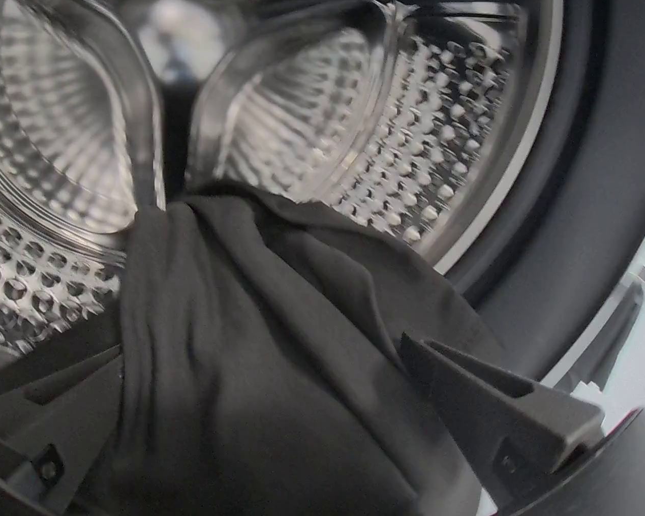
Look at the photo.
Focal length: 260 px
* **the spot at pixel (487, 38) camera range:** 16 centimetres
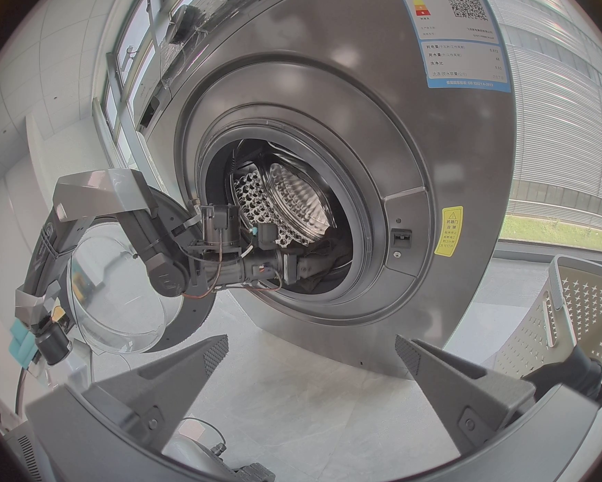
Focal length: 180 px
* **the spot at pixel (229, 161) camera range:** 29 centimetres
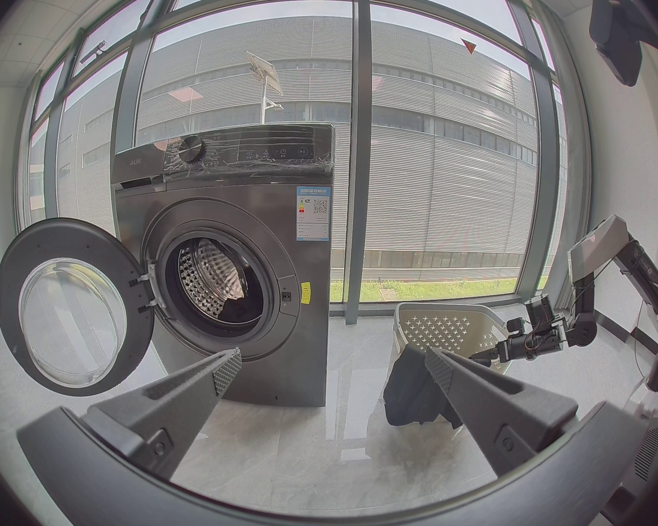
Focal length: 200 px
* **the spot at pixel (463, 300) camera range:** 125 centimetres
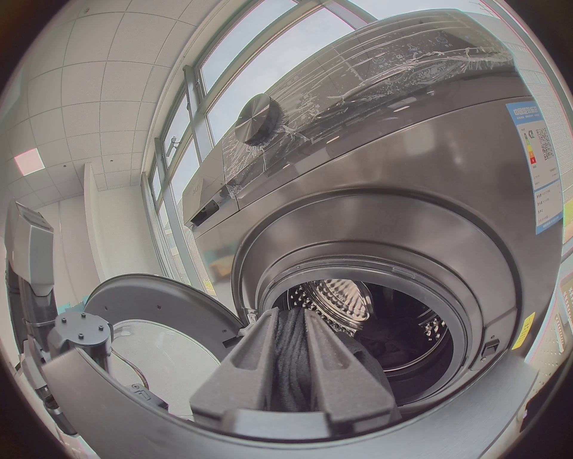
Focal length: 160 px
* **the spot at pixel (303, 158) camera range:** 14 centimetres
